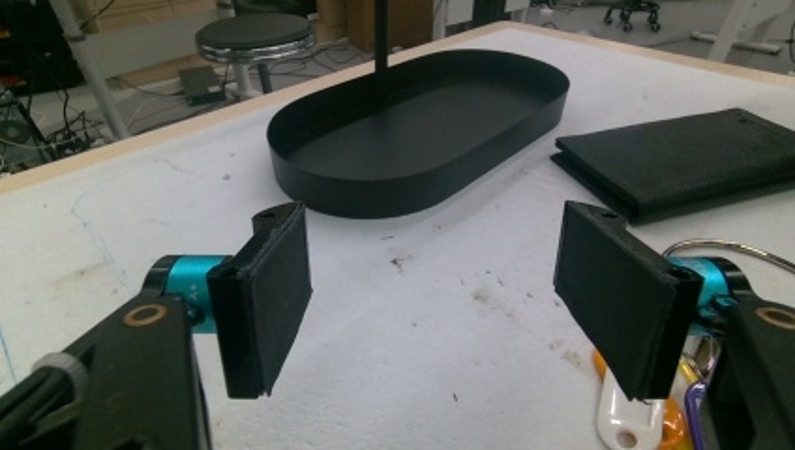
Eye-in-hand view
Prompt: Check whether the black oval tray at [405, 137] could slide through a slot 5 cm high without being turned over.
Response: yep

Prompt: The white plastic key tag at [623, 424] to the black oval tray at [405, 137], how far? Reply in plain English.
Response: The vector from the white plastic key tag at [623, 424] to the black oval tray at [405, 137] has a length of 25.8 cm.

